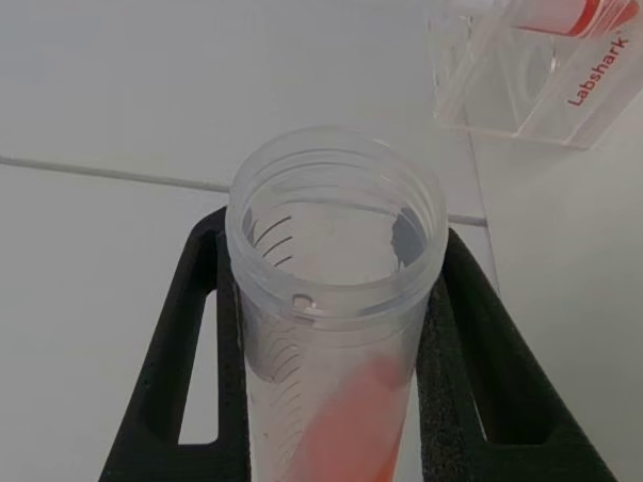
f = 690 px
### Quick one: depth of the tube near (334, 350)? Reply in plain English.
Seen from the camera, the tube near (334, 350) lies at a depth of 10.6 cm.

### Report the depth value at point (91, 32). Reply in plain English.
From the viewpoint of this photo, point (91, 32) is 41.2 cm away.

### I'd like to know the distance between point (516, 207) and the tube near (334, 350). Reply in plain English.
The direct distance between point (516, 207) and the tube near (334, 350) works out to 31.8 cm.

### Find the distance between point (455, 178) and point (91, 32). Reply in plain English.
A string stretched from point (455, 178) to point (91, 32) would measure 24.2 cm.

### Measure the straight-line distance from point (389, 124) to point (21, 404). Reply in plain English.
Going straight from point (389, 124) to point (21, 404) covers 27.5 cm.

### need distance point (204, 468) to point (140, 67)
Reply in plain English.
The distance separating point (204, 468) and point (140, 67) is roughly 37.0 cm.

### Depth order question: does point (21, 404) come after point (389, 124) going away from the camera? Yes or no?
no

